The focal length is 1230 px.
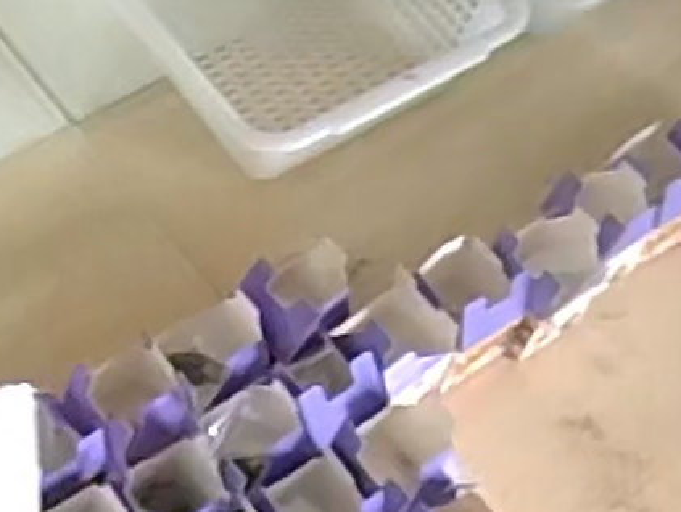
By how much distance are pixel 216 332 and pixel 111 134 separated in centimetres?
24.4

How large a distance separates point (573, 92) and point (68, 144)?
0.411 m

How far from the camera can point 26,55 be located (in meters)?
0.968

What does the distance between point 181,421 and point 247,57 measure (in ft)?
1.199

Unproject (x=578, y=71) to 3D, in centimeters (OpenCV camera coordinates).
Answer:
(19.6, -15.3, 103.3)

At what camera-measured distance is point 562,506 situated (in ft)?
2.781

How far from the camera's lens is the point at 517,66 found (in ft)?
3.396

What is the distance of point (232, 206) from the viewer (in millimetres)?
925

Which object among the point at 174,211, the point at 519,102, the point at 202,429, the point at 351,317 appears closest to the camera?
the point at 202,429

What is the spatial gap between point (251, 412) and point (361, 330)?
0.312 feet

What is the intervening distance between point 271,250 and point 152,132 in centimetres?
13.2

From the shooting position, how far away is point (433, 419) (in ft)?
2.625

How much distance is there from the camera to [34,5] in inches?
39.04

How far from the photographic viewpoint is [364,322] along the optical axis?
80.5cm

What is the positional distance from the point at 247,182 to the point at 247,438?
0.251 meters

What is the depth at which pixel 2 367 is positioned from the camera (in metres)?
0.854

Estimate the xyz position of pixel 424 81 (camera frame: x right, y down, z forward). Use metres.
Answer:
(0.059, -0.123, 0.874)

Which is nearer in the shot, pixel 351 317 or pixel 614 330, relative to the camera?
pixel 351 317

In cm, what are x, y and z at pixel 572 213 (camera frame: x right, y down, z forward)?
(15.6, -2.9, 84.9)

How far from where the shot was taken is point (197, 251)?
0.907m

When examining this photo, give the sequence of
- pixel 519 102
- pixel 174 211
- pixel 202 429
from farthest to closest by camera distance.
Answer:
1. pixel 519 102
2. pixel 174 211
3. pixel 202 429

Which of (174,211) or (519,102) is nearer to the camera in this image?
(174,211)

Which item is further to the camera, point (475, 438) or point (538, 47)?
point (538, 47)
